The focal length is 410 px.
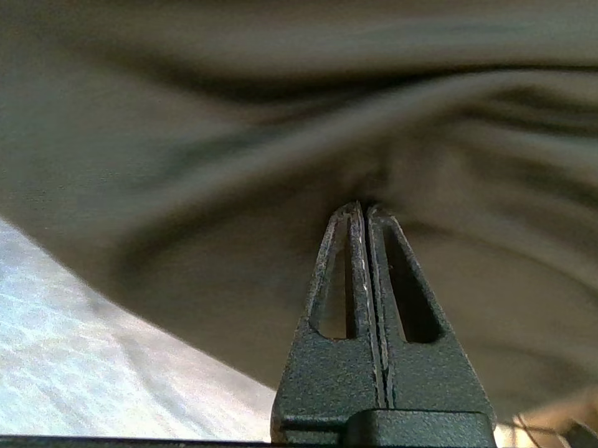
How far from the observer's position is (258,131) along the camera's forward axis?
0.415 feet

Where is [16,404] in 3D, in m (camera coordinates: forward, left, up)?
(0.125, 0.085, -0.054)

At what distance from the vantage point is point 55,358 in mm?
123

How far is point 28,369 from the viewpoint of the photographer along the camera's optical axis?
0.399 ft

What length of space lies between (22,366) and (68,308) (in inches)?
0.82

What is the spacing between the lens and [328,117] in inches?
4.95

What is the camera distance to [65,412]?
132 mm

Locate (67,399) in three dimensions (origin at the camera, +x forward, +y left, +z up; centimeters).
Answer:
(13.0, 7.2, -5.5)

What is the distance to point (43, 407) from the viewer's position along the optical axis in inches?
5.08

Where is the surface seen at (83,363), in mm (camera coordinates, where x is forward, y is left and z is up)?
(127, 66, -43)

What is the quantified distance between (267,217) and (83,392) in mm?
80

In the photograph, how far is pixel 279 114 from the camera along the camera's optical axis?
0.127 metres

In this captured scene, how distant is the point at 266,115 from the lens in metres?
0.127

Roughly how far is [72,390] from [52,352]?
0.016m

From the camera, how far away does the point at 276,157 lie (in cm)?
12.6
